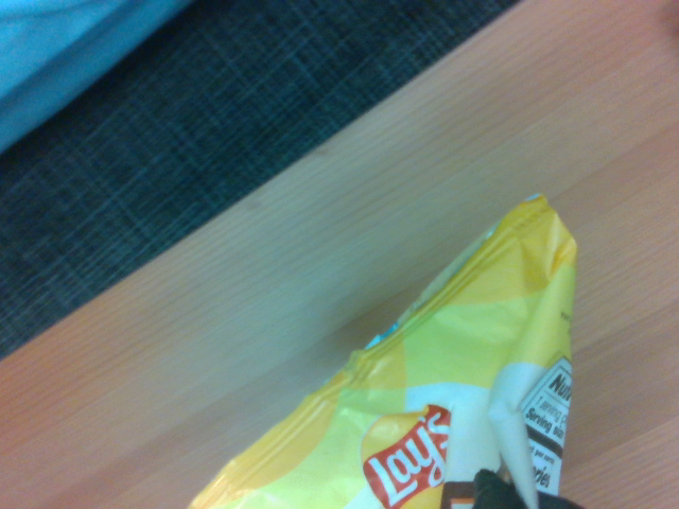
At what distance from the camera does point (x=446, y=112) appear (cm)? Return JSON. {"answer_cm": 24.8}
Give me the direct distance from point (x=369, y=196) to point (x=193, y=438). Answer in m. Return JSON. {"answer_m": 0.129}
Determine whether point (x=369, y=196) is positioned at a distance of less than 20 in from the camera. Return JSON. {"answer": true}
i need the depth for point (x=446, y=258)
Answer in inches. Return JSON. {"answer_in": 10.1}
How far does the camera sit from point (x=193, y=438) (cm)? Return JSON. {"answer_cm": 27.9}
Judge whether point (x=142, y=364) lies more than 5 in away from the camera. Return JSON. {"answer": true}
